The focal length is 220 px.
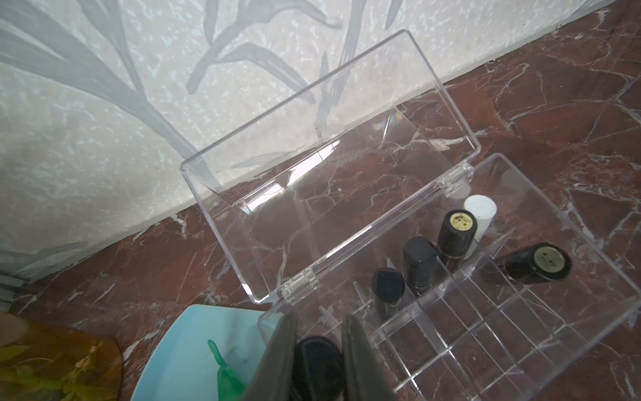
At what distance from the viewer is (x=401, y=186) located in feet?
0.88

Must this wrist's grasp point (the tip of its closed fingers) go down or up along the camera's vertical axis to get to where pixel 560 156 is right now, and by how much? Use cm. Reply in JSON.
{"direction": "up", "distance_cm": 9.2}

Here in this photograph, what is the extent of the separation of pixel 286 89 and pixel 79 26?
21.9 centimetres

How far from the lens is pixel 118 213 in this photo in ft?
1.23

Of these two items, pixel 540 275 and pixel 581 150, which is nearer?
pixel 540 275

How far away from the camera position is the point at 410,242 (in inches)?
5.93

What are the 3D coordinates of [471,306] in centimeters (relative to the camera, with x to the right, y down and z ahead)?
(12.4, 8.1, 18.2)

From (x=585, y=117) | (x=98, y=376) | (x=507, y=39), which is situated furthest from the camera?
(x=507, y=39)

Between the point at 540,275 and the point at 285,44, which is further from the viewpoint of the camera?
the point at 285,44

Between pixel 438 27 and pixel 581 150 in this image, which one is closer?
pixel 581 150

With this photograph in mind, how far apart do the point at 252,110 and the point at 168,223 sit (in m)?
0.21

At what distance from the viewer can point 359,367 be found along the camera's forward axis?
65 mm

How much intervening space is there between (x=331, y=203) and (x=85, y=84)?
1.023 feet

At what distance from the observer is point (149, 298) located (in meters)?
0.28

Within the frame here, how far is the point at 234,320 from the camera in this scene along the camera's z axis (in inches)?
9.07

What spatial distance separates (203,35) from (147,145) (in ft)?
0.54

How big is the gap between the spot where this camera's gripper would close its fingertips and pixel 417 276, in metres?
0.09

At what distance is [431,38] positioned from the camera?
34.3 cm

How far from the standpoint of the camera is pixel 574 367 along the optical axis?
150mm

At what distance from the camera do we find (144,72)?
0.27 m

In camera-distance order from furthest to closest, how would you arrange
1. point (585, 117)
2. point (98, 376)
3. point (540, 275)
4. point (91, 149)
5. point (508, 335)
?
point (91, 149) → point (585, 117) → point (98, 376) → point (508, 335) → point (540, 275)

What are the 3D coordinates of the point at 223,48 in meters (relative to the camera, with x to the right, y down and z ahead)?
(-0.117, -0.173, 0.275)

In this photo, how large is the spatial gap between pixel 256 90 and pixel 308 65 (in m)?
0.08

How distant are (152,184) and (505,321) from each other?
46.5 centimetres

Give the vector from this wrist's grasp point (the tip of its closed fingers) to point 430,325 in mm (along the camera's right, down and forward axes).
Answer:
(90, 46, 87)

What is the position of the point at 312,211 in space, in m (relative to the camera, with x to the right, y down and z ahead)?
(-0.008, 0.014, 0.284)

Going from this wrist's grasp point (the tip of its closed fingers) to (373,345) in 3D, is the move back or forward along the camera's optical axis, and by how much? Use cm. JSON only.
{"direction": "forward", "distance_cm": 8.7}
